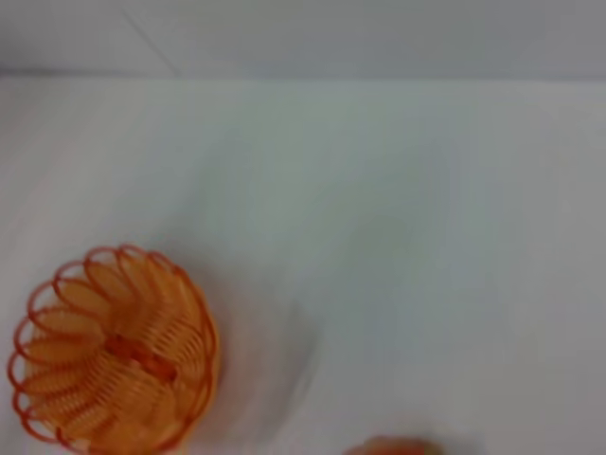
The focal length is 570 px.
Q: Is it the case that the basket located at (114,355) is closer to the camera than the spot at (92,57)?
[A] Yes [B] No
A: [A]
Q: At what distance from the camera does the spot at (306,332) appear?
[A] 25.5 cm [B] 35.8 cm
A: [B]
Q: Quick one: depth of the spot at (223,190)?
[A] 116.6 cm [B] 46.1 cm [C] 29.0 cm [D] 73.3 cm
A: [B]
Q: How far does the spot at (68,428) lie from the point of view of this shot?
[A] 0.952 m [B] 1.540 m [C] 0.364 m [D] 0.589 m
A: [C]
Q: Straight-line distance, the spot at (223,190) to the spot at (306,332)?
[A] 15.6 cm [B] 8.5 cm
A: [A]
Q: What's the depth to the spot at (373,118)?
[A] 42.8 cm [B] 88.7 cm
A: [A]
